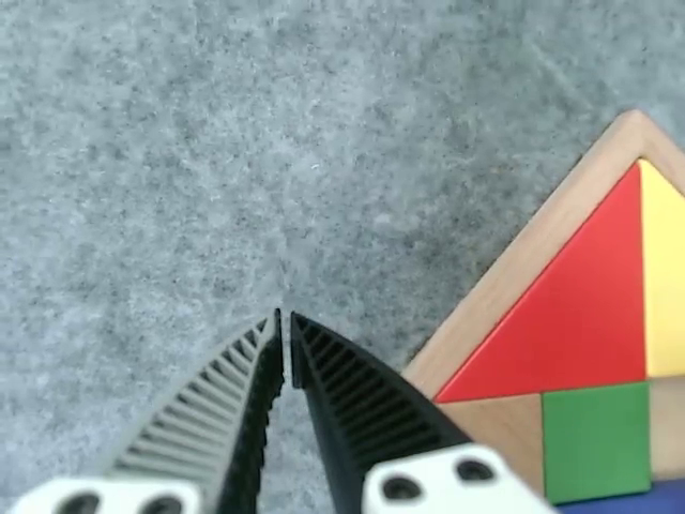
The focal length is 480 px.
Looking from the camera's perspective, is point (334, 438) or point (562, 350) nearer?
point (334, 438)

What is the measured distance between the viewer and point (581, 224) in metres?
0.147

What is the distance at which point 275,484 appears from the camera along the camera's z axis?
15.0 centimetres

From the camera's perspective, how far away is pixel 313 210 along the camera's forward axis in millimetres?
148

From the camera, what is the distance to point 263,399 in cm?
10.7

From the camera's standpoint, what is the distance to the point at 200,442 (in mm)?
85

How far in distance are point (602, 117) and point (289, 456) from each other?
0.143m

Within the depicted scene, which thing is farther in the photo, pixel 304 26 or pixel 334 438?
pixel 304 26

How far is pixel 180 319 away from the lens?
14.8cm

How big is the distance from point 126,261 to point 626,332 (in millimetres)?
154

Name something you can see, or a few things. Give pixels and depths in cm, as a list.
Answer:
- grey carpet (215,129): 14.5 cm

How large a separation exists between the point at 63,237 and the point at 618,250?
0.548 feet

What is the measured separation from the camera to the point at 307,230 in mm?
148

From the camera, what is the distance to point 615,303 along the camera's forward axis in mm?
148

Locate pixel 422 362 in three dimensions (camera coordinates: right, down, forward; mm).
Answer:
(25, 31, 148)

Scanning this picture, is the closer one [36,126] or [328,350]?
[328,350]

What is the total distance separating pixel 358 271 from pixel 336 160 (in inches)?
1.37

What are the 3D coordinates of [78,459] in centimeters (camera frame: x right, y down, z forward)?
(-8.0, 6.1, 14.9)
